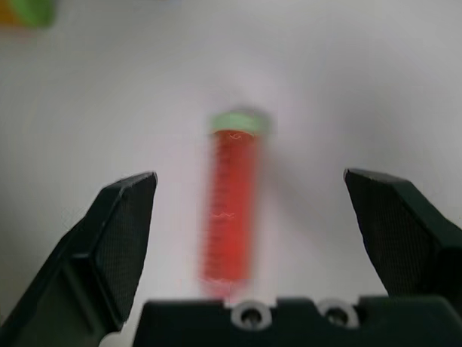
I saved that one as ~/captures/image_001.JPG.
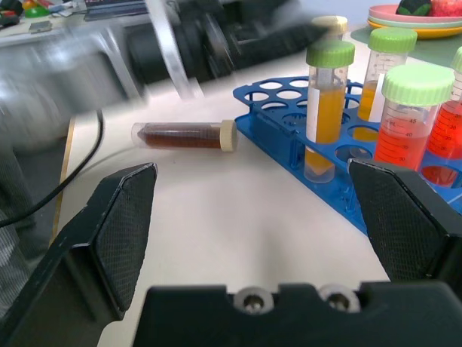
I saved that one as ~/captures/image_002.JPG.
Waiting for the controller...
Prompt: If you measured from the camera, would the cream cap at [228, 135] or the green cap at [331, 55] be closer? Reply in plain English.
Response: Looks like the green cap.

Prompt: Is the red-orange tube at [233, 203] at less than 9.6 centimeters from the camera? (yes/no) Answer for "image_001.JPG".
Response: No

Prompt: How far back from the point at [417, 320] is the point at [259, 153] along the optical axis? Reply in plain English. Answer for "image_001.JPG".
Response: The point at [259, 153] sits 14.6 centimeters further back.

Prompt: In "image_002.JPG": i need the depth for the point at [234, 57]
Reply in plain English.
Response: Close to 18.0 centimeters.

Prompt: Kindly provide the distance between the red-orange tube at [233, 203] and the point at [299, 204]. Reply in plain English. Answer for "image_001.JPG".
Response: I get 4.2 centimeters.

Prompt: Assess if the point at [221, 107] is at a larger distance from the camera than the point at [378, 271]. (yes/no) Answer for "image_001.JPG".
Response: Yes

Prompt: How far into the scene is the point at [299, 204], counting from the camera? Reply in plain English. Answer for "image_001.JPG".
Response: Roughly 18.6 centimeters from the viewpoint.

